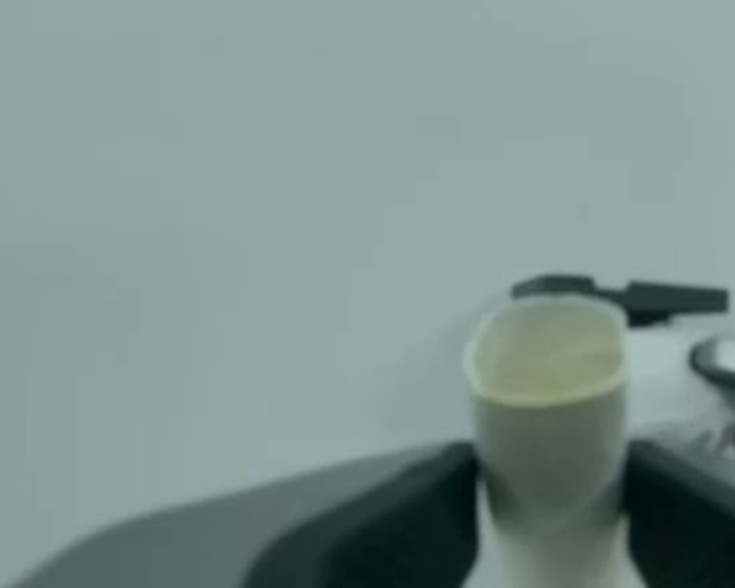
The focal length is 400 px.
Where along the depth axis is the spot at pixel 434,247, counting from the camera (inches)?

13.5 in

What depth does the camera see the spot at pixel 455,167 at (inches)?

13.7 in

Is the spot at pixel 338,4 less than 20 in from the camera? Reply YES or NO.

YES

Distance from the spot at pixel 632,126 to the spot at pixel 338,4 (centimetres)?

33.8 cm

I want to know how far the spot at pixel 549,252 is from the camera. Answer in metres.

0.335 m

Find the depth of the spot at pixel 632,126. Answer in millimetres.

338 mm

